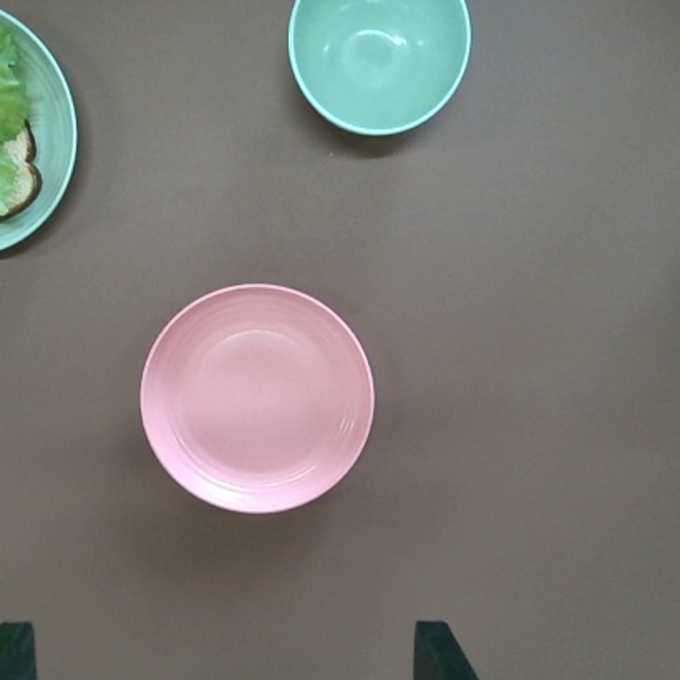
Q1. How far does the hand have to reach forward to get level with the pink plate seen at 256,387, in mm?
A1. 407

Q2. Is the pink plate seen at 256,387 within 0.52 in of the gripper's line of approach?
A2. No

